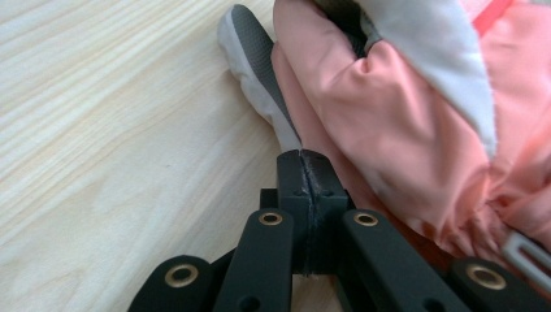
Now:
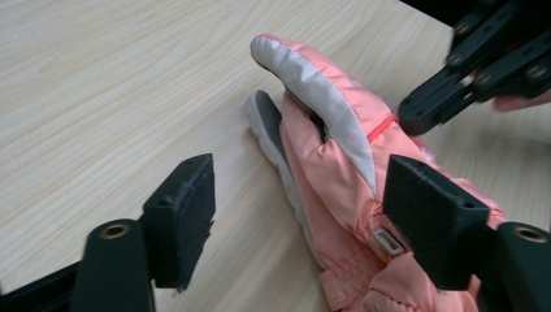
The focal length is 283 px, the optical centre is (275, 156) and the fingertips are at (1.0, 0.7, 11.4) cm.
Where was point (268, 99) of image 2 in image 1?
[251, 17]
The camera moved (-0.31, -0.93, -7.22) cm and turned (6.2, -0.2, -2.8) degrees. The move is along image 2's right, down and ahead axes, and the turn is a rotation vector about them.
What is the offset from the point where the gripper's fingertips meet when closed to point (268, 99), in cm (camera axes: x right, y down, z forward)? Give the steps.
Same point in image 1: (251, 17)
Lens distortion: small
Corrected for the turn = (251, 17) rotated by (-6.2, 0.2, 2.8) degrees = (259, 52)
Shift in y = 52 − 99 = -47 px
Pixels from centre = 52 − 156 = -104 px
Depth = (focal length × move down − pixels from centre × move ahead) ÷ shift = (283 × (-0.93) − (-104) × (-7.22)) ÷ (-47) = (-263.19 − 750.88) ÷ (-47) = -1014.07 ÷ (-47) = 21.6 cm
Right of the camera = (x − centre x) × depth ÷ focal length = (268 − 275) × 21.6 ÷ 283 = -0.5 cm
Down from the camera = (y − centre y) × depth ÷ focal length = (99 − 156) × 21.6 ÷ 283 = -4.4 cm
From the fingertips = (right, down, depth) − fingertips = (-0.5, -4.4, 21.6) − (1.0, 0.7, 11.4) = (-1.5, -5.1, 10.2) cm
Between the fingers? no
